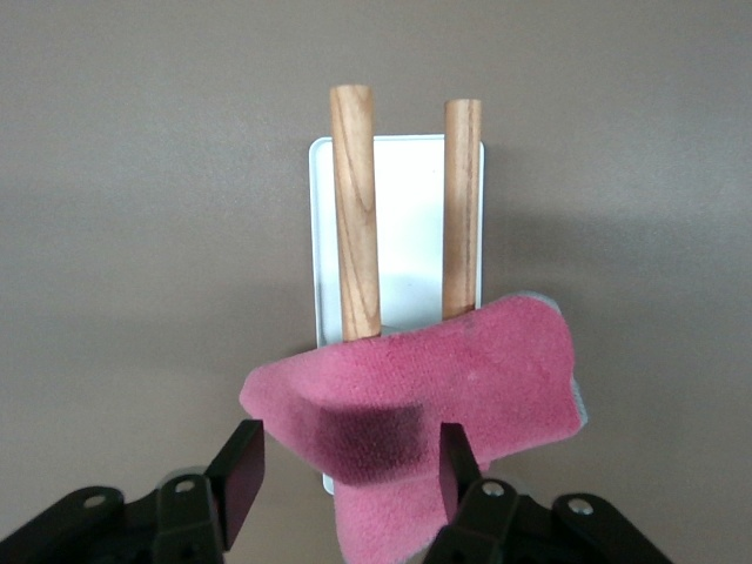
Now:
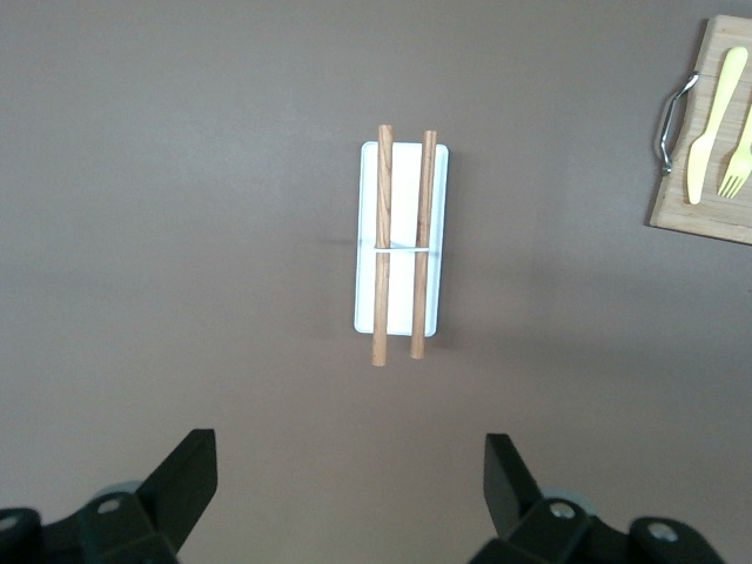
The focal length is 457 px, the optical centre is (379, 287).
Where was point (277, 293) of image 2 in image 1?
[176, 430]
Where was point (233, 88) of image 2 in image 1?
[39, 44]
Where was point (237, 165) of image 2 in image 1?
[71, 198]
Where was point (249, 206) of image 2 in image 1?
[103, 276]
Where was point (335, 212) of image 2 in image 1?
[269, 277]
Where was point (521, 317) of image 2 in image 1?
[627, 445]
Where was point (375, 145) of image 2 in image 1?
[336, 143]
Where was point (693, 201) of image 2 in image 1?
out of view
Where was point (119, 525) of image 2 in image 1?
on the gripper
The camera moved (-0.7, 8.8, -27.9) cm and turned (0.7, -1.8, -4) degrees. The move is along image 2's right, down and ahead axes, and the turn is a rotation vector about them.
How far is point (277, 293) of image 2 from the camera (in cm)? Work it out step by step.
Same point in image 1: (176, 430)
Lens distortion: small
Without the rotation = (176, 430) rotated by (-0.7, 1.8, 4) degrees = (183, 420)
Shift in y = 420 - 293 = 127 px
Pixels from centre = 420 - 287 = 133 px
Depth = (focal length * move down - pixels from centre * move ahead) / shift = (457 * 8.8 - 133 * (-27.9)) / 127 = (4021.6 - (-3710.7)) / 127 = 7732.3 / 127 = 60.9 cm
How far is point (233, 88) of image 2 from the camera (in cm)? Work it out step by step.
Same point in image 1: (39, 44)
Lens distortion: small
Without the rotation = (39, 44) rotated by (-0.7, 1.8, 4) degrees = (80, 34)
Shift in x = 80 - 233 = -153 px
Pixels from centre = 80 - 379 = -299 px
Depth = (focal length * move right - pixels from centre * move ahead) / shift = (457 * (-0.7) - (-299) * (-27.9)) / (-153) = (-319.9 - 8342.1) / (-153) = -8662 / (-153) = 56.6 cm
